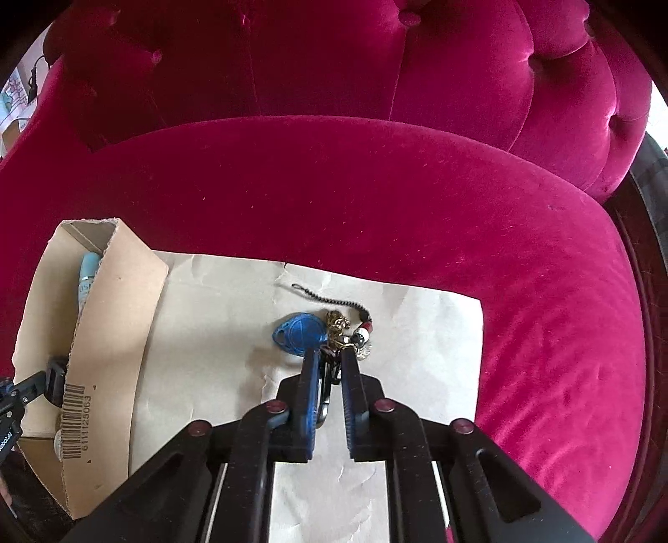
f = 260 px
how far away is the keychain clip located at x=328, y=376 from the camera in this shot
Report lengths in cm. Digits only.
13.5
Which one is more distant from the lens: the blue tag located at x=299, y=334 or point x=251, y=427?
blue tag located at x=299, y=334
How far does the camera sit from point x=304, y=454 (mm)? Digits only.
67
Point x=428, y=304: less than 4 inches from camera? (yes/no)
No
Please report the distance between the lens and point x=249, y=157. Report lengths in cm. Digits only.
21.2
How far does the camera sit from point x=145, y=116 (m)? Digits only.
0.259
